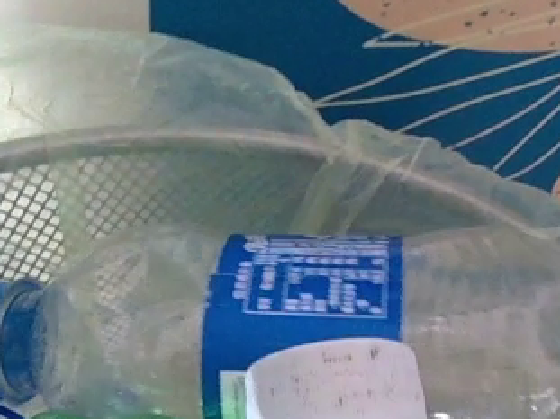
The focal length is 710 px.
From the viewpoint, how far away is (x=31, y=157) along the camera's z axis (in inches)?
7.14

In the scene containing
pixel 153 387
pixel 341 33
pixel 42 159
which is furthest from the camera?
pixel 341 33

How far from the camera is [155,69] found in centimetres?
19.1

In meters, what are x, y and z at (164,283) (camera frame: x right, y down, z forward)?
(-0.027, 0.018, 0.169)

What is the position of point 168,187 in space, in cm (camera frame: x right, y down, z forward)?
(-3.0, -0.5, 19.8)

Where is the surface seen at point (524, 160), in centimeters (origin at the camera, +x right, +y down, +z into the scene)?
(10.3, -2.1, 29.1)

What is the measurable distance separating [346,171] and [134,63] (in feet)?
0.200

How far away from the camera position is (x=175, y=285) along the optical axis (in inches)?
6.60

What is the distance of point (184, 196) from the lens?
0.659 feet

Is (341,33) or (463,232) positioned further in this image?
(341,33)

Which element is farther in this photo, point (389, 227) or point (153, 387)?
point (389, 227)

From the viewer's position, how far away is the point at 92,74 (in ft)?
0.615

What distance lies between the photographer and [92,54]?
18.8cm

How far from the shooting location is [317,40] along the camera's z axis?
0.841 feet

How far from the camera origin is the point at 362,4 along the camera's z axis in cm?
24.4

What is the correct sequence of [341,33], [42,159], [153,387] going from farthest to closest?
[341,33] → [42,159] → [153,387]

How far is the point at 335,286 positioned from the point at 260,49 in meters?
0.129

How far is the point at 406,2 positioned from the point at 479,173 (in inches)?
3.11

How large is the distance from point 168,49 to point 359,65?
92 millimetres

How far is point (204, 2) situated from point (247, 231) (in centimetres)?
8.6

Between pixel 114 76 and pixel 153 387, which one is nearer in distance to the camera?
pixel 153 387

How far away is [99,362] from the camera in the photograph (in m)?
0.163

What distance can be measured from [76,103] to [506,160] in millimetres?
180
